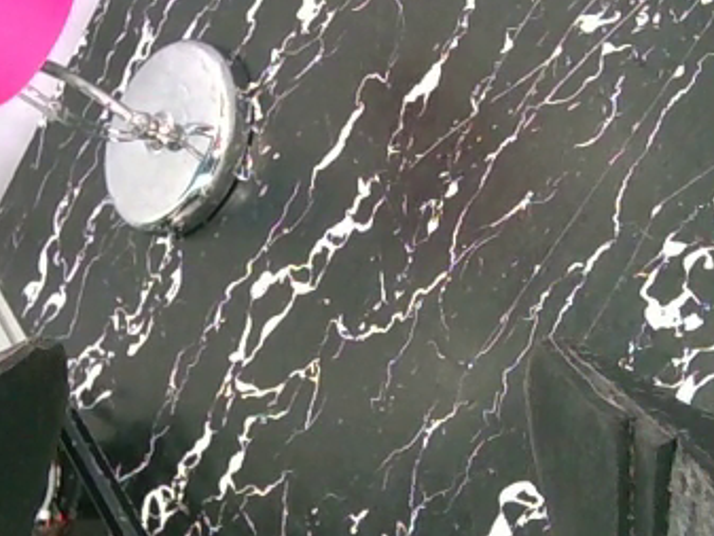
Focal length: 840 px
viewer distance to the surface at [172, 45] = 60 centimetres.
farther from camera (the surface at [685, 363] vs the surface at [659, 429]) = The surface at [685, 363].
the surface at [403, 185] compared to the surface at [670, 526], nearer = The surface at [670, 526].
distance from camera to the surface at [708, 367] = 35 centimetres.
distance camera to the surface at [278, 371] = 51 centimetres.
